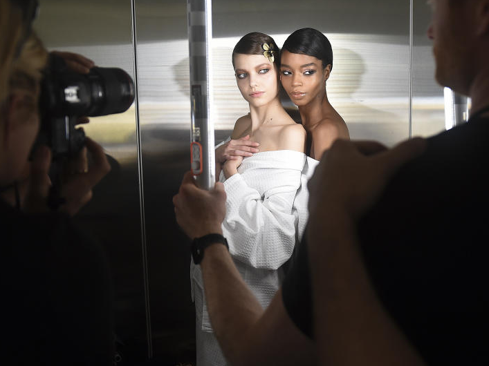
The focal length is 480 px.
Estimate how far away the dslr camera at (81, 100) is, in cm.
67.8
